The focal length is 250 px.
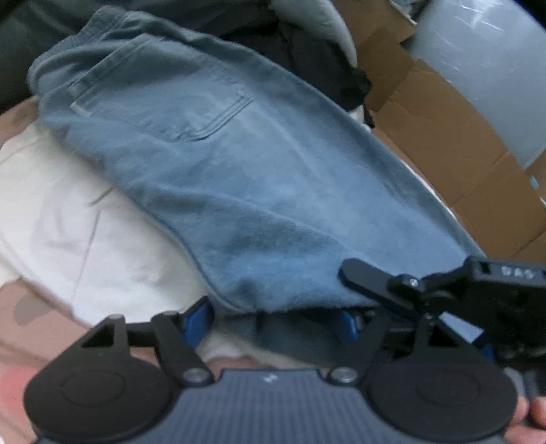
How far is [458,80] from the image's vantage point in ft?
1.224

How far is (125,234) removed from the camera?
0.453ft

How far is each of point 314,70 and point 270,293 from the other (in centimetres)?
30.1

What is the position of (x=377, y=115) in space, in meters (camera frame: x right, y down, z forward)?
(0.266, -0.296, 0.538)

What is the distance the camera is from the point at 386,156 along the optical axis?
0.289 meters

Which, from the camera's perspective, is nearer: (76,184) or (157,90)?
(76,184)

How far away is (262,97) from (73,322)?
26.1 cm

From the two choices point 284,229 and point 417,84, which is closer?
point 284,229

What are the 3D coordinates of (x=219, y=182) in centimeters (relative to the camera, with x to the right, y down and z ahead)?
(-3.4, -3.6, 16.8)

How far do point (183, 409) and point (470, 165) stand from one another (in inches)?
25.92

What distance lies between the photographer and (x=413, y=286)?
0.104 metres

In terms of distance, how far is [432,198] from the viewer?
305 millimetres

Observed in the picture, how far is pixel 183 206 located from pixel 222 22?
0.953 ft

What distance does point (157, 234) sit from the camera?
0.147m

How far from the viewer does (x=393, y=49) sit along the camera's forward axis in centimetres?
41.1

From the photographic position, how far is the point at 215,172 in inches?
6.68

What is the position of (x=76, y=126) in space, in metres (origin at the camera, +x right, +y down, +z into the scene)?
(-0.143, -0.080, 0.133)

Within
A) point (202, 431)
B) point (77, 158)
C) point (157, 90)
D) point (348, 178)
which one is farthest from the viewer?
point (348, 178)

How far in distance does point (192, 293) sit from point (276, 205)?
8.6 centimetres

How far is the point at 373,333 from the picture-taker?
83 mm

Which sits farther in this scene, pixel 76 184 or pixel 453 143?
pixel 453 143

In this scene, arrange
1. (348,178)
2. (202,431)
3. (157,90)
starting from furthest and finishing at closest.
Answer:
(348,178)
(157,90)
(202,431)

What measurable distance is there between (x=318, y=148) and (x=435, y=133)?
42.6cm
